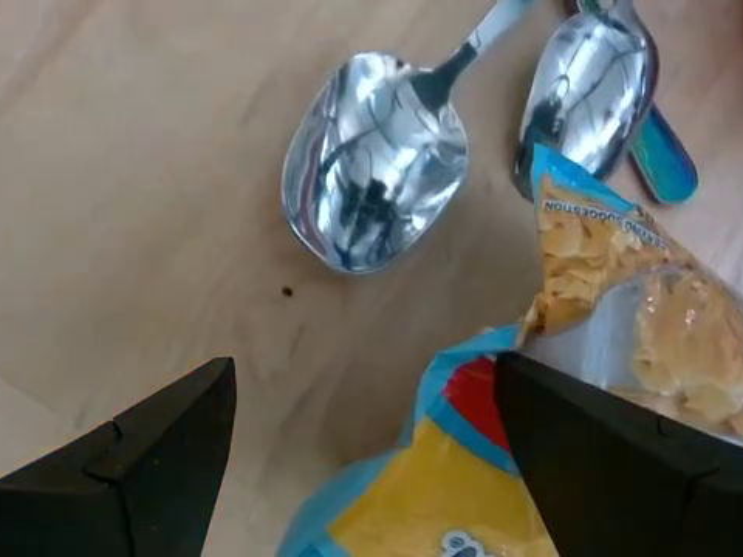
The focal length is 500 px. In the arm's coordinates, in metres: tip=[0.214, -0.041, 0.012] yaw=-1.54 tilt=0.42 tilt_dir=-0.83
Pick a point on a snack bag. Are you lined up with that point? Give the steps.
Snack bag: at (636, 322)
Spot straight below the gripper: (330, 352)
Gap right in the image ≈ 0.048 m
Gap up in the image ≈ 0.012 m
Image right, in the arm's axes = (cos(yaw), sin(yaw)) = (cos(-1.54), sin(-1.54)) = (0.031, -1.000)
Image up, in the arm's axes = (-sin(yaw), cos(yaw)) = (1.000, 0.031)
Move = gap right × image right + gap up × image up = 0.048 × (0.031, -1.000) + 0.012 × (1.000, 0.031) = (0.013, -0.048) m
Goal = tip + move = (0.214, -0.041) + (0.013, -0.048) = (0.227, -0.089) m
Distance to move = √(0.013² + (-0.048)²) = 0.050 m
Lined up (within 0.02 m)? 0.050 ≥ 0.02, so no
